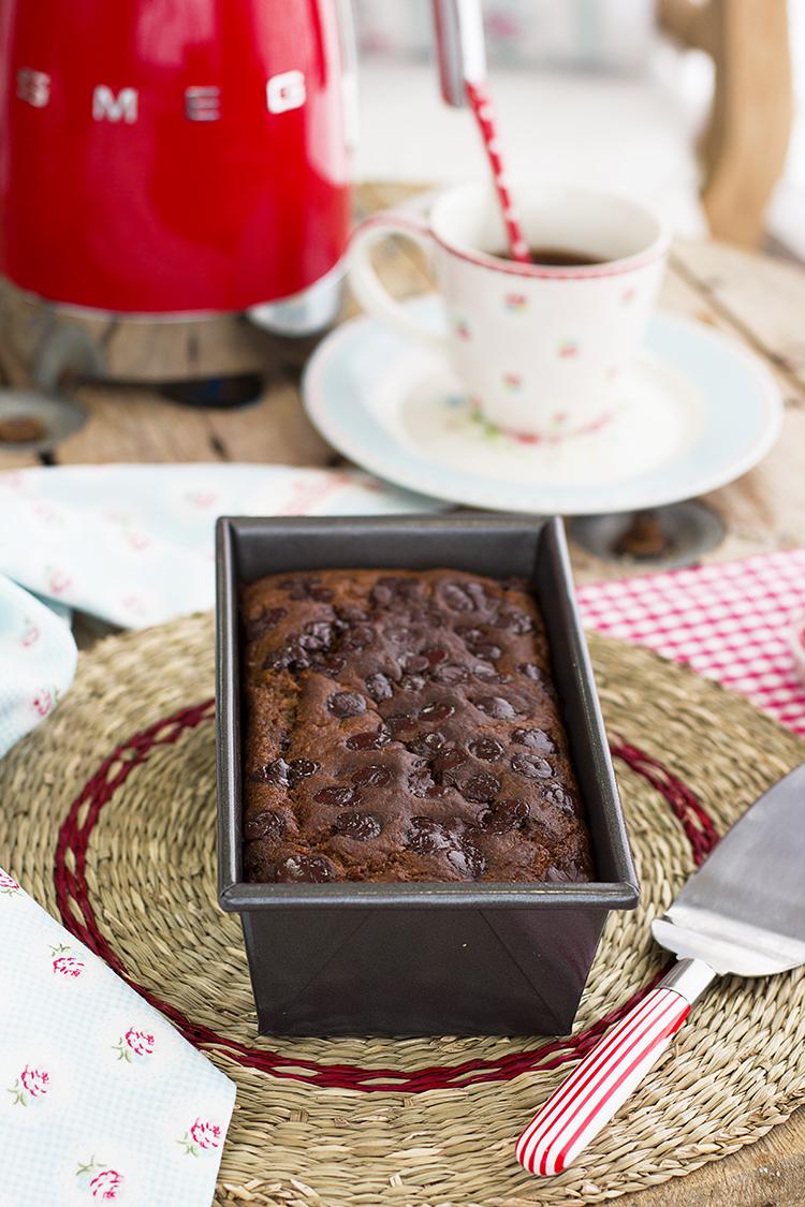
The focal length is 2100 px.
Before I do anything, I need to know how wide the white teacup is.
11.3cm

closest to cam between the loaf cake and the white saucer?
the loaf cake

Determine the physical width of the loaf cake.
9.9cm

